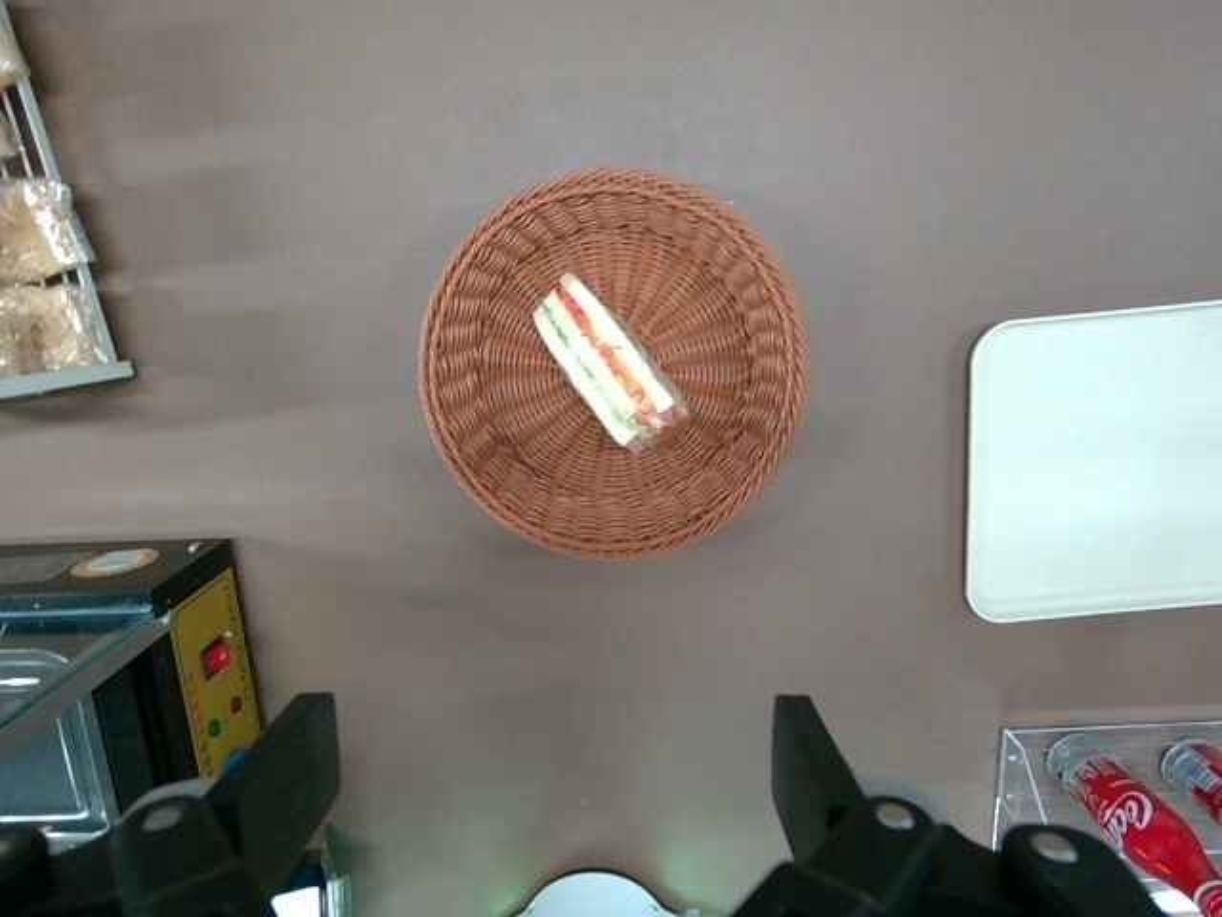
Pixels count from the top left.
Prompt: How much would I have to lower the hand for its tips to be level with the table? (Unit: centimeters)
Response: about 47.0 centimeters

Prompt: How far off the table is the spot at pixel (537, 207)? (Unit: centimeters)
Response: about 5.6 centimeters

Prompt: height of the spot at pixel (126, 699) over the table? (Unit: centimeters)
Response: about 14.6 centimeters

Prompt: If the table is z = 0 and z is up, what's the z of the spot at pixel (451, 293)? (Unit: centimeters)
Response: about 5.6 centimeters

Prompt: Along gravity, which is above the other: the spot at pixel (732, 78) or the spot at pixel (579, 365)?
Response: the spot at pixel (579, 365)

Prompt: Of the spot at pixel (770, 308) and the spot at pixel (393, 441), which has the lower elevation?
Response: the spot at pixel (393, 441)

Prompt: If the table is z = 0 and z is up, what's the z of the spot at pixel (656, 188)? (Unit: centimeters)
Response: about 5.7 centimeters

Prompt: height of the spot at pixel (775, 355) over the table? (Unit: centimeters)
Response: about 4.3 centimeters

